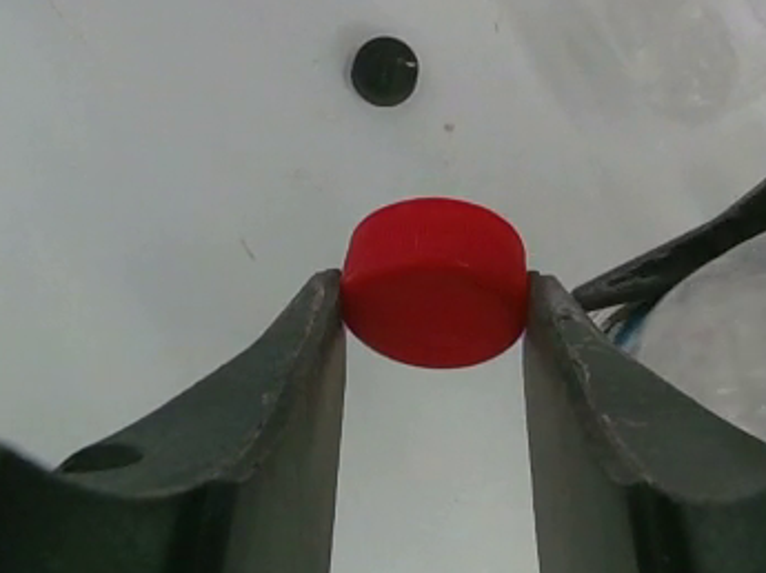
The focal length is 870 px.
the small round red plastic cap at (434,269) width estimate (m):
0.03
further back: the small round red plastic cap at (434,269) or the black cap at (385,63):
black cap
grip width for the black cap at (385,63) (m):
0.03
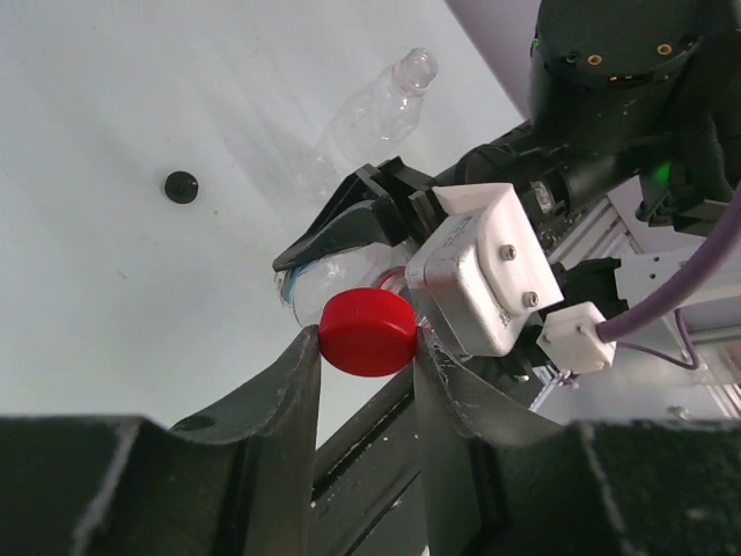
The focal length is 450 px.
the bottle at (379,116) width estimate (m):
0.06
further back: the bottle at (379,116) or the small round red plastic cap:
bottle
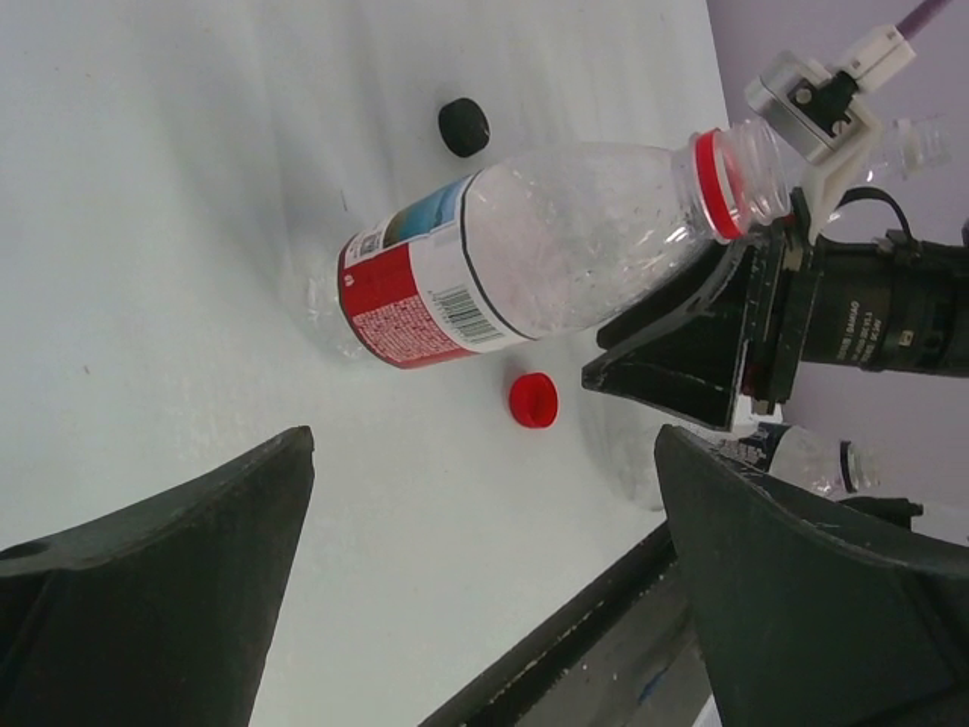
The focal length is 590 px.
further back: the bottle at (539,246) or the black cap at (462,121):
black cap
